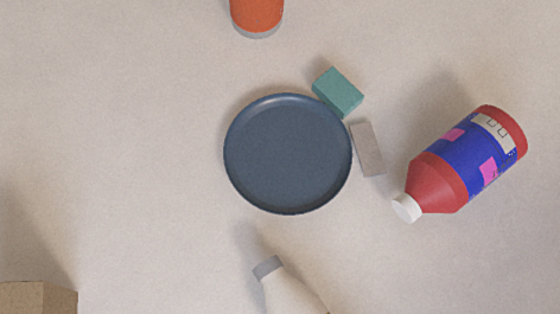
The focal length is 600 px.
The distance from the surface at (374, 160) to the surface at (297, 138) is 8.7 cm.
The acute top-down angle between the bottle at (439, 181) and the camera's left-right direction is 39°.
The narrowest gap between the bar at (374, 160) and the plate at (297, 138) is 0.6 cm.
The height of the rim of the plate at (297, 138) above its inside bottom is 1.0 cm.
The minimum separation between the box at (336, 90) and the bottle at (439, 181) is 8.7 cm.
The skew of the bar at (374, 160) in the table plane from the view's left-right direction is 76°.
